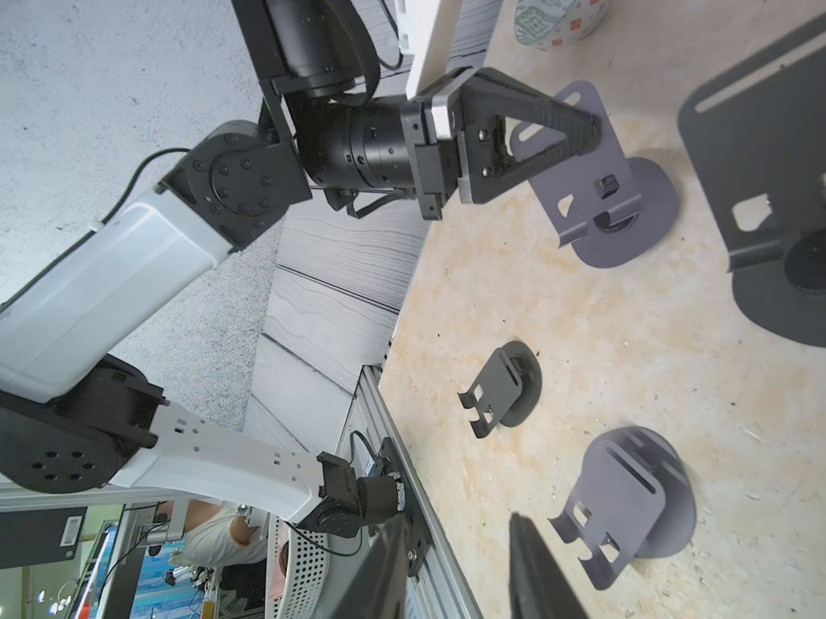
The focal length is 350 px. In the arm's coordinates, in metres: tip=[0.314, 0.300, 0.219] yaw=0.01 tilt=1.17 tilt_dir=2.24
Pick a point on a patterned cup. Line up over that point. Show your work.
Patterned cup: pixel (556, 16)
Spot straight below the gripper: (748, 496)
Gap right in the picture: about -0.042 m
Gap up in the picture: about 0.396 m
Picture right, in the arm's axes = (cos(yaw), sin(yaw)) = (cos(0.01), sin(0.01)) = (1.000, 0.010)
Picture up, in the arm's axes = (-sin(yaw), cos(yaw)) = (-0.010, 1.000)
Move = gap right * picture right + gap up * picture up = -0.042 * (1.000, 0.010) + 0.396 * (-0.010, 1.000) = (-0.046, 0.396) m
Target = tip + move = (0.314, 0.300) + (-0.046, 0.396) = (0.268, 0.696) m
Length of the move = sqrt((-0.046)^2 + 0.396^2) = 0.399 m
Already lined up (within 0.02 m)? 0.399 >= 0.02, so no
